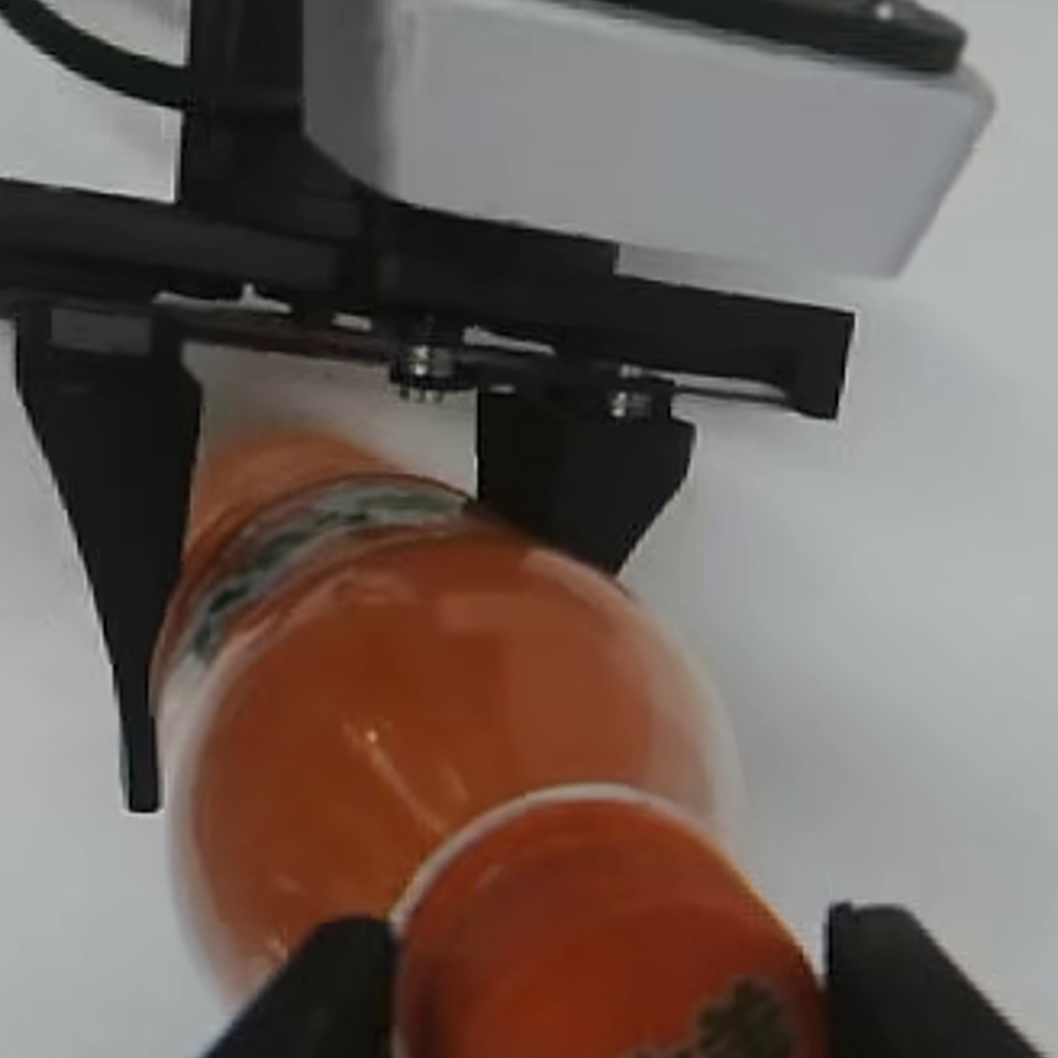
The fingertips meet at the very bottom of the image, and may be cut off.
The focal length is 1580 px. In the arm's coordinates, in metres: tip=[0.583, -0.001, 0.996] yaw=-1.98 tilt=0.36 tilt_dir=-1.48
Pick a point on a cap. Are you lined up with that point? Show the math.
Cap: at (611, 1037)
Spot straight below the gripper: (622, 1039)
Gap right in the image ≈ -0.005 m
Gap up in the image ≈ 0.006 m
Image right, in the arm's axes = (cos(yaw), sin(yaw)) = (cos(-1.98), sin(-1.98)) = (-0.398, -0.917)
Image up, in the arm's axes = (-sin(yaw), cos(yaw)) = (0.917, -0.398)
Move = gap right * image right + gap up * image up = -0.005 * (-0.398, -0.917) + 0.006 * (0.917, -0.398) = (0.007, 0.002) m
Goal = tip + move = (0.583, -0.001) + (0.007, 0.002) = (0.590, 0.001) m
Length of the move = sqrt(0.007^2 + 0.002^2) = 0.007 m
Lined up (within 0.02 m)? 0.007 < 0.02, so yes
